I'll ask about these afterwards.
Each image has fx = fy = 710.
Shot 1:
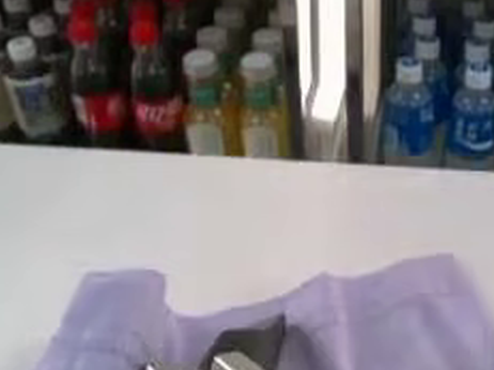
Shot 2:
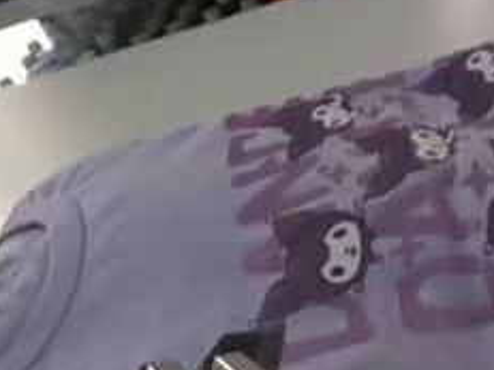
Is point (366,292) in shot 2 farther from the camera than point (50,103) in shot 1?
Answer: no
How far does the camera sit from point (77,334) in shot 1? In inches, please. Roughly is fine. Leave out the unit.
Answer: 9
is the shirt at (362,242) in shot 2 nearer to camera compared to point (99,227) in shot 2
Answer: yes
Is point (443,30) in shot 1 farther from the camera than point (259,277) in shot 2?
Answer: yes
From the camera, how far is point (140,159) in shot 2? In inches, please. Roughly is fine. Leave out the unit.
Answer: 15
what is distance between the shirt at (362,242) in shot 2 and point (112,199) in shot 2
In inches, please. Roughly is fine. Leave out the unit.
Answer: 6
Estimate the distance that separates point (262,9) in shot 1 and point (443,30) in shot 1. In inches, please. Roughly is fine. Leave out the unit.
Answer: 10
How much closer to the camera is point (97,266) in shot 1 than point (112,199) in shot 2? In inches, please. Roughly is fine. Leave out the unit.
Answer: 5
